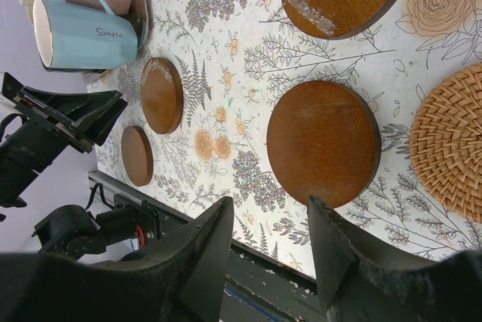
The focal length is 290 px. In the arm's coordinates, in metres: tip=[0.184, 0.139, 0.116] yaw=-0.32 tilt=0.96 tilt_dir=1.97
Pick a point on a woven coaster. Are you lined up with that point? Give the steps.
Woven coaster: pixel (480, 141)
Spot straight below the gripper: (362, 168)
Offset right in the picture ≈ 0.072 m
Offset up in the picture ≈ 0.026 m
Picture right, in the arm's axes = (cos(yaw), sin(yaw)) = (cos(-0.32), sin(-0.32)) = (0.949, -0.315)
Picture up, in the arm's axes = (-sin(yaw), cos(yaw)) = (0.315, 0.949)
Move = offset right × picture right + offset up × picture up = 0.072 × (0.949, -0.315) + 0.026 × (0.315, 0.949) = (0.077, 0.002) m
Goal = tip + move = (0.184, 0.139) + (0.077, 0.002) = (0.261, 0.141) m
Length of the move = √(0.077² + 0.002²) = 0.077 m
Lined up (within 0.02 m)? 0.077 ≥ 0.02, so no
